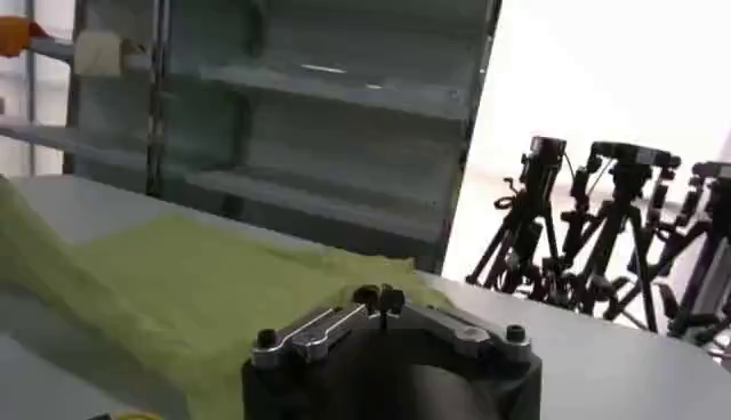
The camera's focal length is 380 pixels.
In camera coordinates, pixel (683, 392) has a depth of 0.41m.
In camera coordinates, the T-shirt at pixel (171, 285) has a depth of 0.43m.
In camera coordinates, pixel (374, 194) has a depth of 1.47m.
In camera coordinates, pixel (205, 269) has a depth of 0.49m.
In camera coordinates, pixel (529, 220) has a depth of 1.12m.
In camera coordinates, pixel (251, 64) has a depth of 1.56m.
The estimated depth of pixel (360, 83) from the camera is 1.49m.
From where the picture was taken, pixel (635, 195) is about 1.15m away.
